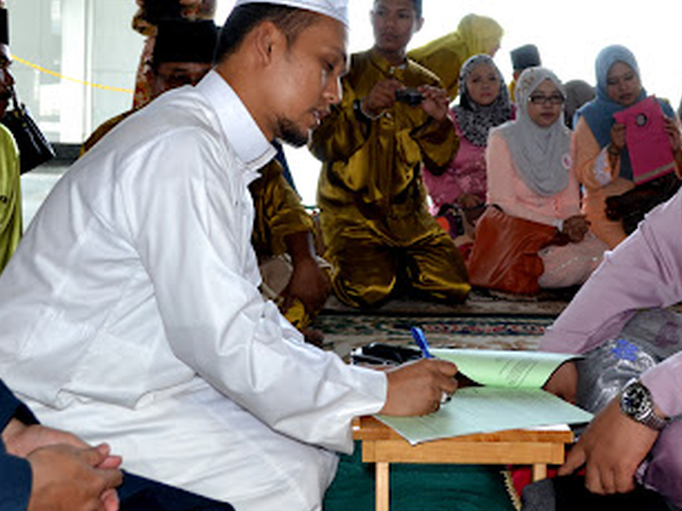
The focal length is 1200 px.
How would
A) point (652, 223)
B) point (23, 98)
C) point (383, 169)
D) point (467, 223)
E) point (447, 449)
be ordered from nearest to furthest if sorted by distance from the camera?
point (447, 449), point (652, 223), point (383, 169), point (467, 223), point (23, 98)

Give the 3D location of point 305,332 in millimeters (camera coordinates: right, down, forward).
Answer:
(-129, 279, 4437)

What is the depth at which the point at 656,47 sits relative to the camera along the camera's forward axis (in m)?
11.9

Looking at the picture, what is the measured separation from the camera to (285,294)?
14.7 ft

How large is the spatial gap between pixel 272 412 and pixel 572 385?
84 centimetres

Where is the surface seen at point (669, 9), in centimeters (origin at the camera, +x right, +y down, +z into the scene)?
(332, -248, 1192)

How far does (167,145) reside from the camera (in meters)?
2.01

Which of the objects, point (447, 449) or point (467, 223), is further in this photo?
point (467, 223)

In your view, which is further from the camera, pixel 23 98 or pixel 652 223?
pixel 23 98

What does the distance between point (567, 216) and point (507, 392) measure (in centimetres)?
451

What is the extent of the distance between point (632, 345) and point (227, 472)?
36.1 inches

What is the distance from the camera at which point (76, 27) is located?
10.5 m

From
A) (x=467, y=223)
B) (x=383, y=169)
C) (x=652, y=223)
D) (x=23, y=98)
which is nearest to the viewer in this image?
(x=652, y=223)

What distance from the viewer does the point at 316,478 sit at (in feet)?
7.64

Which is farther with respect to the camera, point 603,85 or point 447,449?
point 603,85

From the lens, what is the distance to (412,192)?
5.97 metres

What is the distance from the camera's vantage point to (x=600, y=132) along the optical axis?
6.84 metres

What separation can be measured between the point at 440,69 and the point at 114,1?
3.59 meters

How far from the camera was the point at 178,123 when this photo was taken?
208 cm

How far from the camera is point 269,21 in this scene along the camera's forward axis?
2.27 meters

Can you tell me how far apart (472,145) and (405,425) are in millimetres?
5319

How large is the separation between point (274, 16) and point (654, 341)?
109cm

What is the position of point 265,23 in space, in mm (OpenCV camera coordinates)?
(-143, -440, 2264)
